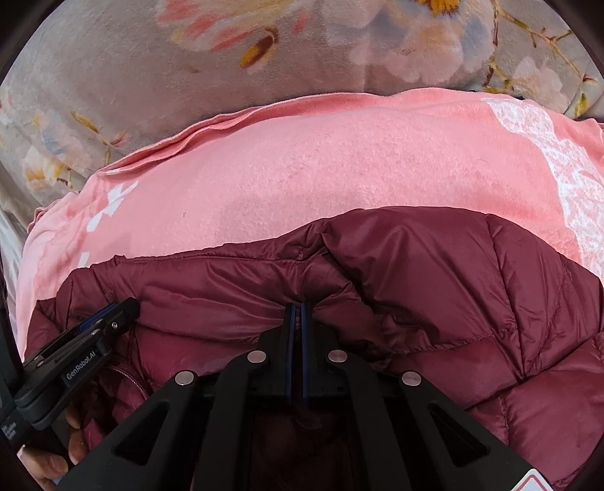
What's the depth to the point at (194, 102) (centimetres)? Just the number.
21.4
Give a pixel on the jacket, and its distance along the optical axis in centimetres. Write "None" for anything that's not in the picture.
(434, 264), 8.2 cm
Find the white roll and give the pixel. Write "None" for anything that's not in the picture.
None
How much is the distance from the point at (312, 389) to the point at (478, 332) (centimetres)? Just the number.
7.0
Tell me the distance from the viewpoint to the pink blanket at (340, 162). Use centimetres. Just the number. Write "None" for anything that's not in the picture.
14.6
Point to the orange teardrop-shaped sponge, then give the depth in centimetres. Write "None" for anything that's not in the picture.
None
